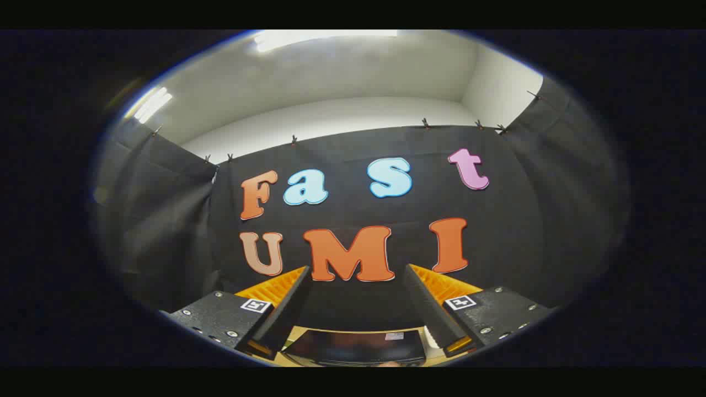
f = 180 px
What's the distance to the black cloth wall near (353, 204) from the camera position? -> approximately 78.7 centimetres
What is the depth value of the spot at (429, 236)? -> approximately 70.4 centimetres
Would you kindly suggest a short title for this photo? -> "Fast UMI" through a gripper's fisheye camera
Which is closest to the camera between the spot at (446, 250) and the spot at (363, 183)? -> the spot at (446, 250)
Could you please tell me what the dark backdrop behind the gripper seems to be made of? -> It seems to be made of black fabric, hung up with clips along its top edge.
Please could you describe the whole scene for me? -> This is a round, wide-angle view from a gripper's camera, with two black and orange jaws reaching in from the bottom. Ahead is a dark backdrop with colourful letters reading "Fast UMI" in orange, blue, pink and peach. Above it are pale walls and a ceiling with bright lights, and a dark, glossy object sits on a light surface between the jaws.
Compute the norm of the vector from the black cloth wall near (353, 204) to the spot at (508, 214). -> approximately 76.5 centimetres
